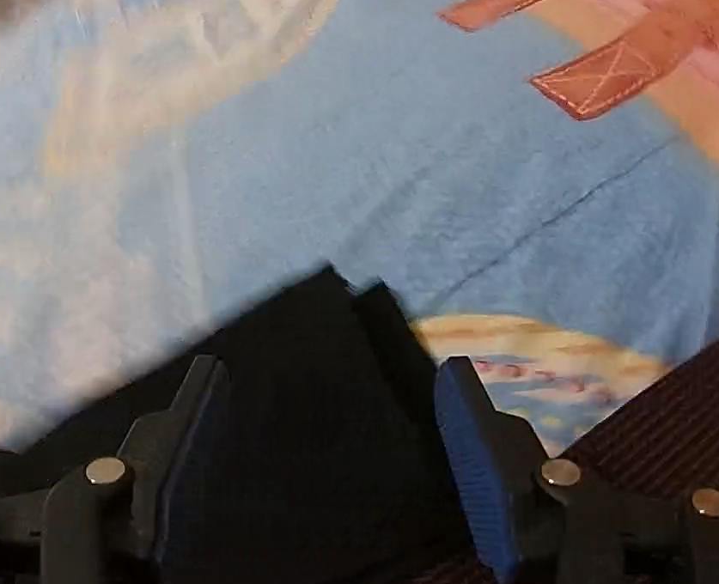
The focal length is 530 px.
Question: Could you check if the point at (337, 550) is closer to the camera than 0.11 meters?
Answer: No.

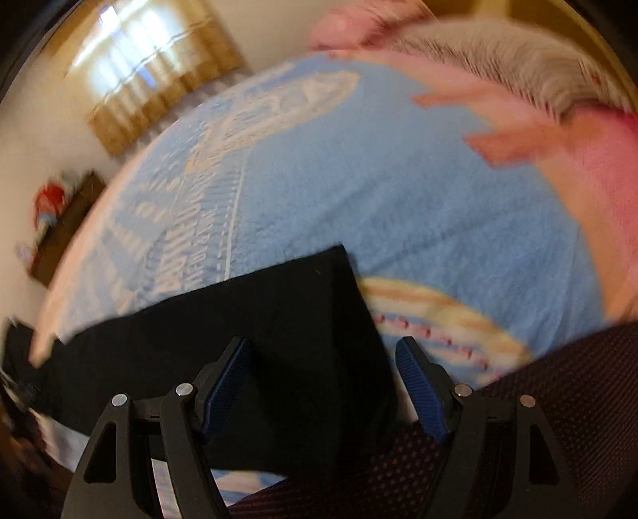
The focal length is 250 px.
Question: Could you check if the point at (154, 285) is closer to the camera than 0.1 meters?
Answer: No.

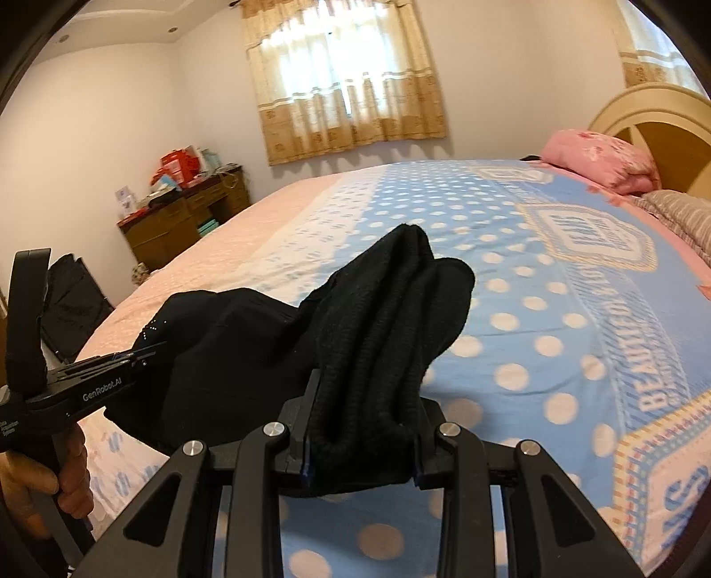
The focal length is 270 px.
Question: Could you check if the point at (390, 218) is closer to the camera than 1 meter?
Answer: Yes.

